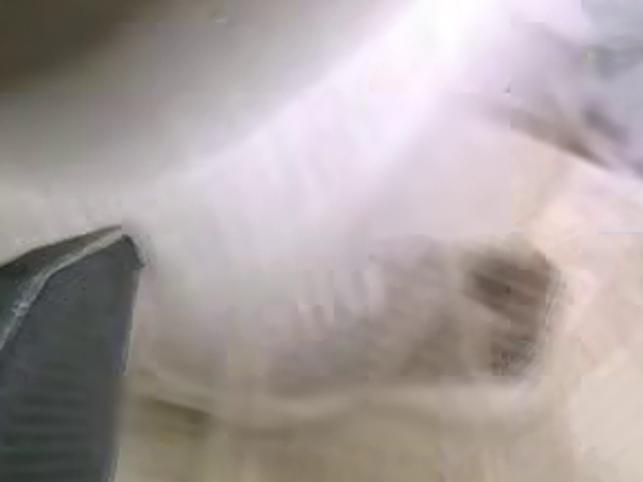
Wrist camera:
the surface at (102, 365) / the surface at (398, 474) distance:
402 mm
deeper object, the surface at (398, 474) vs the surface at (118, 257):
The surface at (398, 474)
the surface at (102, 365) depth (from camera):
94 mm
the surface at (18, 304) range from camera:
77 mm
distance from the surface at (118, 257) to the surface at (18, 304):
27 mm
